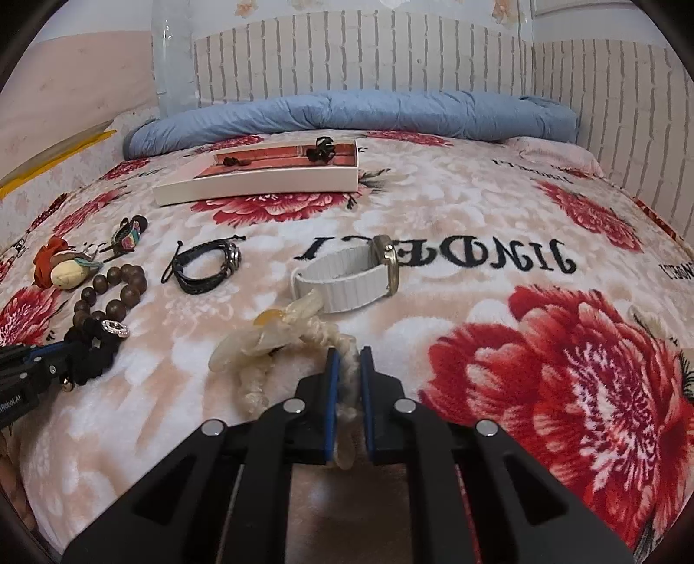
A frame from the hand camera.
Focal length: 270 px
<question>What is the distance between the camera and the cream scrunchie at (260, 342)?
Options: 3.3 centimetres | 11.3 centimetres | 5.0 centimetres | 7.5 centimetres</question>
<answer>11.3 centimetres</answer>
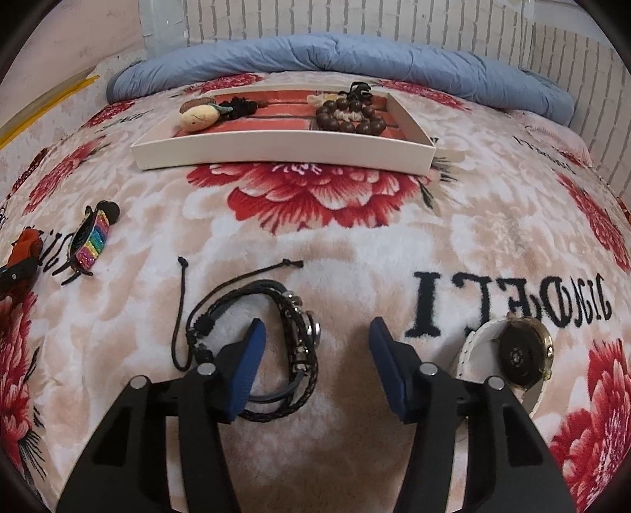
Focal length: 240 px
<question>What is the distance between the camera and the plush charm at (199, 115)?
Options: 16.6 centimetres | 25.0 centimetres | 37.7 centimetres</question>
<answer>25.0 centimetres</answer>
